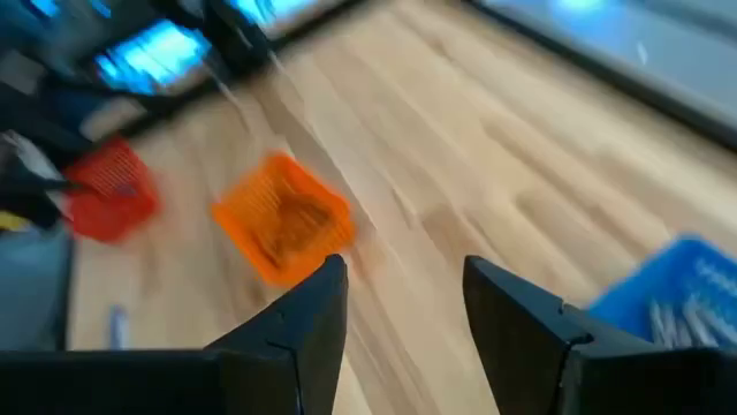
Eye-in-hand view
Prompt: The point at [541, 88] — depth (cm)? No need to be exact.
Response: Depth: 47cm.

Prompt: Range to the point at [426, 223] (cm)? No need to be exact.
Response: Its depth is about 41cm.

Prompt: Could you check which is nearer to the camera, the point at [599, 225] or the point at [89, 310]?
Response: The point at [599, 225] is nearer.

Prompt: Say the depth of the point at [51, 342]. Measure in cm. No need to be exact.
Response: Roughly 46cm.

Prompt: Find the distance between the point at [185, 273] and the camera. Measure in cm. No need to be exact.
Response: That's 47cm.

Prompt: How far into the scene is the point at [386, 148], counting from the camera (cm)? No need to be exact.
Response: 49cm, roughly.

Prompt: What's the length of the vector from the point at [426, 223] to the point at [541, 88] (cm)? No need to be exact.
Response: 23cm

